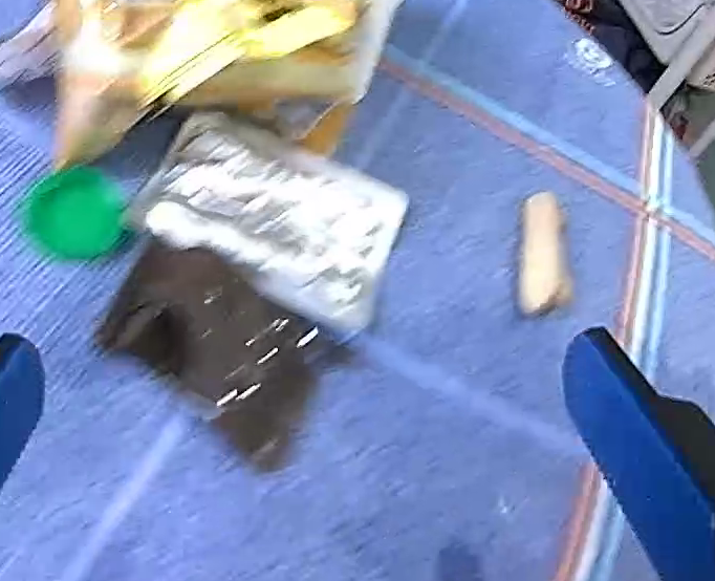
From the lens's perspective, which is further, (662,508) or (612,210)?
(612,210)

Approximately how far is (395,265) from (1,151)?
0.577 feet

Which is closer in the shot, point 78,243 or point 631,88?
point 78,243

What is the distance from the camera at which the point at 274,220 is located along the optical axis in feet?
0.836

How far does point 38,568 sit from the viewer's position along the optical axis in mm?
172

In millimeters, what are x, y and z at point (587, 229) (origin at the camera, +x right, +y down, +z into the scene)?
(123, -29, 330)

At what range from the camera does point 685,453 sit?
81mm

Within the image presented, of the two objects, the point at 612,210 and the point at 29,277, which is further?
the point at 612,210

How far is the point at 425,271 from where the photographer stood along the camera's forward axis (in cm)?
28.2

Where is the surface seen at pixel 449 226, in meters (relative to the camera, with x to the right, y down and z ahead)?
(0.043, -0.029, 0.299)

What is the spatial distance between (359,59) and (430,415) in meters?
0.167

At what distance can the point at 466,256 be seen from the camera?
0.963ft

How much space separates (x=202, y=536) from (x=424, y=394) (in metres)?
0.101

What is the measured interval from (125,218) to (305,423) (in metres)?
0.104

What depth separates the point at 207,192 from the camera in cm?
25.1

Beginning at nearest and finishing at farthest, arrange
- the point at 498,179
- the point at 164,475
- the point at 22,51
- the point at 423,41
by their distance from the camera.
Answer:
the point at 164,475, the point at 22,51, the point at 498,179, the point at 423,41

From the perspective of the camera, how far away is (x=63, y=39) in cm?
21.8

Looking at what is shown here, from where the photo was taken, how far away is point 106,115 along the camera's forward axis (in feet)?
0.725

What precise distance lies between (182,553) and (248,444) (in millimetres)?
45

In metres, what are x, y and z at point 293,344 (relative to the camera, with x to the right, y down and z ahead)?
(-0.023, 0.020, 0.236)

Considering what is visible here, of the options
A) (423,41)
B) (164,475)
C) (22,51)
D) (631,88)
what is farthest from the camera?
(631,88)

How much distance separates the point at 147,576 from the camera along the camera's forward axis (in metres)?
0.184

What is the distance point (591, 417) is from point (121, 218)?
19.4cm
